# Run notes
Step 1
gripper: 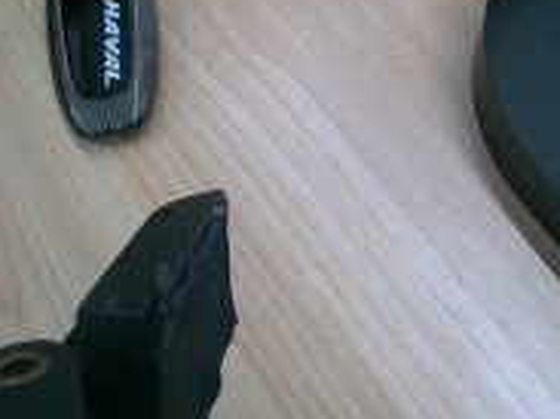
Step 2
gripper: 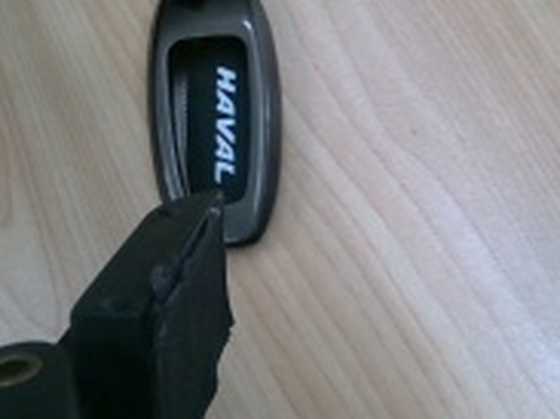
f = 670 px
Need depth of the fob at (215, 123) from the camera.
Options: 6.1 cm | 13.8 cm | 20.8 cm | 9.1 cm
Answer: 20.8 cm
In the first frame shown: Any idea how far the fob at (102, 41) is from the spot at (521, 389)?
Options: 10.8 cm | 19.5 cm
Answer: 19.5 cm
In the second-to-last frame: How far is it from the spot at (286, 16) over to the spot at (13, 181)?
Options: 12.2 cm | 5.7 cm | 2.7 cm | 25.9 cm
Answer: 12.2 cm
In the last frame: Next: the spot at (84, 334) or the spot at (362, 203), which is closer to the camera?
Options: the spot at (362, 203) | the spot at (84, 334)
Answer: the spot at (84, 334)
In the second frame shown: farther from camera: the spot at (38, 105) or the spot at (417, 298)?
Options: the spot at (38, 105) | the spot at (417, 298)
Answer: the spot at (38, 105)
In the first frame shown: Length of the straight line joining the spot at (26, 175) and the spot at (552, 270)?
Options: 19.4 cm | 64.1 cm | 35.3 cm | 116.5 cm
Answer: 19.4 cm
